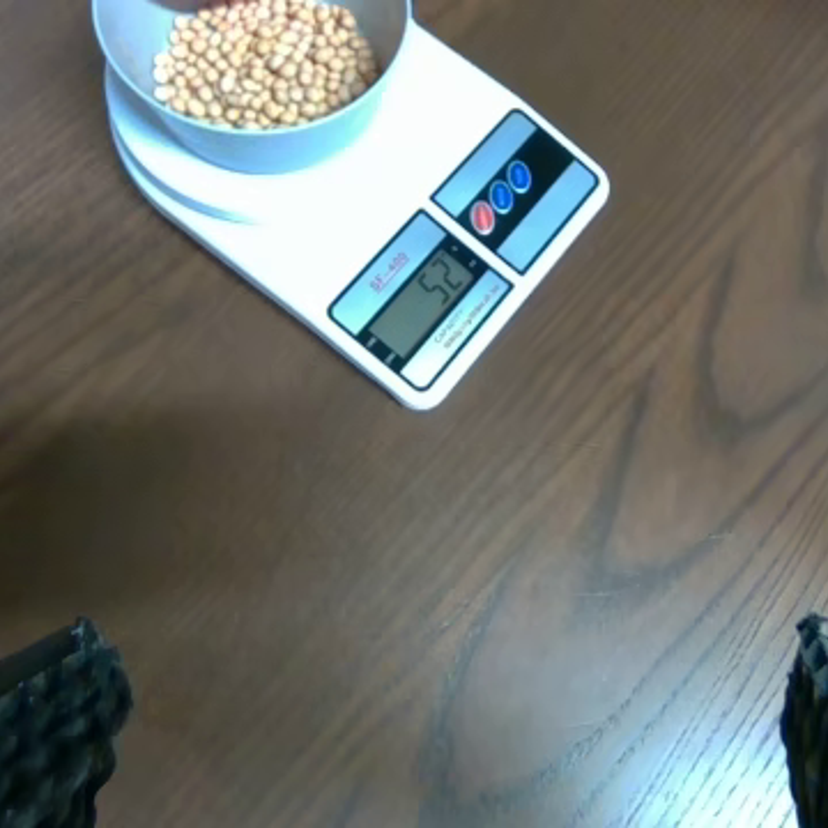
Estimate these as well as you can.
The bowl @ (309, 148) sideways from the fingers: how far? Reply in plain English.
Roughly 5.9 centimeters to the left.

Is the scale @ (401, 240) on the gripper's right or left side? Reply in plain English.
left

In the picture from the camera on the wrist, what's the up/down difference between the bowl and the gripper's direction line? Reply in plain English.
It's 3.7 centimeters up.

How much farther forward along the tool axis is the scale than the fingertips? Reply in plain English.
I'd say 26.4 centimeters.

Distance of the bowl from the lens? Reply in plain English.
The bowl sits about 29.4 centimeters away.

